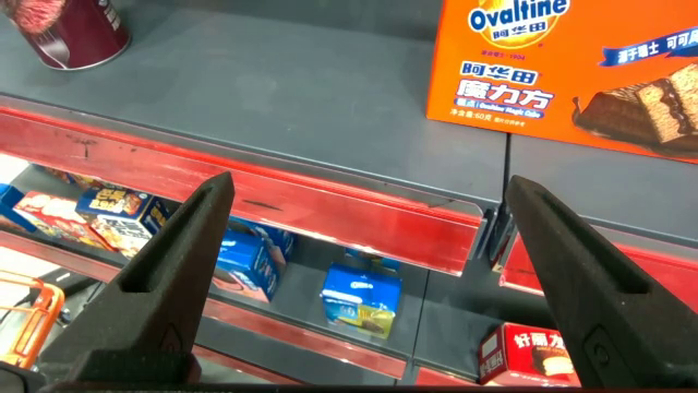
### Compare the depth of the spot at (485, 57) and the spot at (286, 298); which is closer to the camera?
The spot at (485, 57) is closer to the camera.

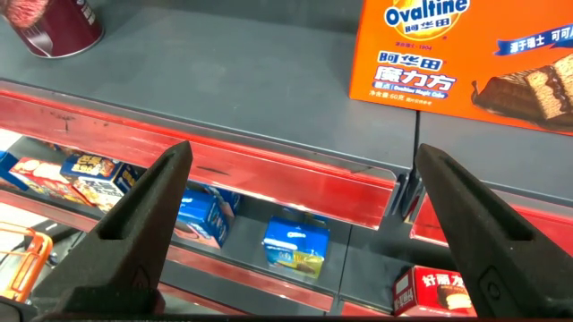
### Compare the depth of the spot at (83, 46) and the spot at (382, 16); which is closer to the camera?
The spot at (382, 16) is closer to the camera.

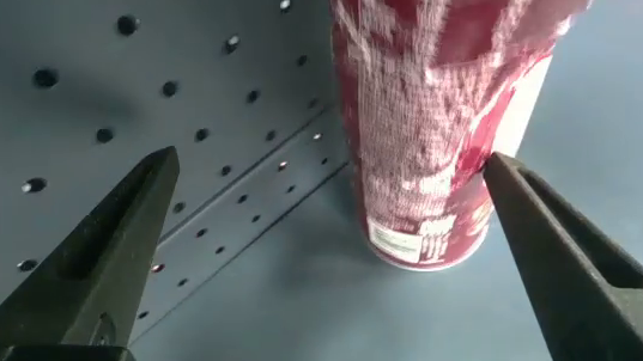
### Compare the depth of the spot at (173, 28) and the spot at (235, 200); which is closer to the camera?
The spot at (173, 28) is closer to the camera.

